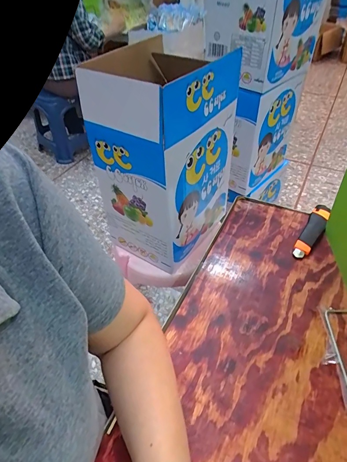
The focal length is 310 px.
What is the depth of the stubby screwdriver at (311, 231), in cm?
63.2
